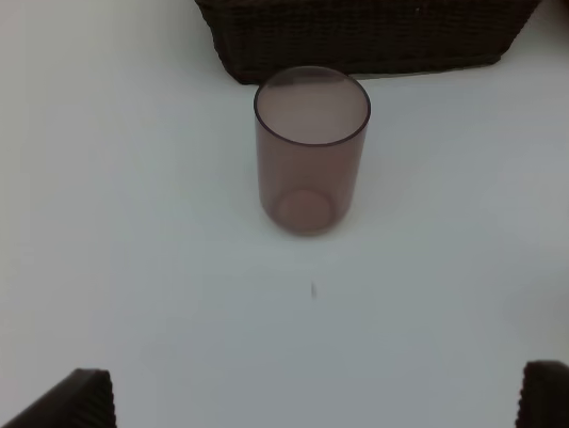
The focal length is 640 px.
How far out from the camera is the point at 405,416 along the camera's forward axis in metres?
0.357

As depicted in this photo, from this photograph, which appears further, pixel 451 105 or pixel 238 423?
pixel 451 105

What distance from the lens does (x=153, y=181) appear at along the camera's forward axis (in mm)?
461

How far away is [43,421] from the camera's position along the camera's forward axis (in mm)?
99

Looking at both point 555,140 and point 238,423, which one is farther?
point 555,140

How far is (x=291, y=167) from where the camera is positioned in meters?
0.370

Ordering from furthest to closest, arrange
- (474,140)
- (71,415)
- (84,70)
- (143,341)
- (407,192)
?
(84,70), (474,140), (407,192), (143,341), (71,415)

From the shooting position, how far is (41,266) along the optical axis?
41.4 centimetres

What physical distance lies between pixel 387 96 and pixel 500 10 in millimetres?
103

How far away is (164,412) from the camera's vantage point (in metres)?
0.355

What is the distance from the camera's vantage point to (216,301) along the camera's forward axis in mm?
401

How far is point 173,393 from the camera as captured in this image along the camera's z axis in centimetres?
36.2

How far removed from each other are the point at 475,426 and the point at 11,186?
0.339m

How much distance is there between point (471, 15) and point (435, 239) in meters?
0.176

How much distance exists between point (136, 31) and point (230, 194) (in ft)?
0.652

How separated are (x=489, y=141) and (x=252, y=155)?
7.18 inches

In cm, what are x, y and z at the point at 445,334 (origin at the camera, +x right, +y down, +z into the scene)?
(9.8, 7.3, 39.1)

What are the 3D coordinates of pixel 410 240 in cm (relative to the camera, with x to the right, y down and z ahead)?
(8.5, 1.8, 43.5)

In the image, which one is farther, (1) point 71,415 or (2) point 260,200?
(2) point 260,200

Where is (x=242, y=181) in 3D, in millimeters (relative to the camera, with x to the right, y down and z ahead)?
(-30, -23, 464)

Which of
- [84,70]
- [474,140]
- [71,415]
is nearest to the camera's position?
[71,415]

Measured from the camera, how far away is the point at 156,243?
0.427 meters

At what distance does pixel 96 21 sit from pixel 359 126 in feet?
0.998
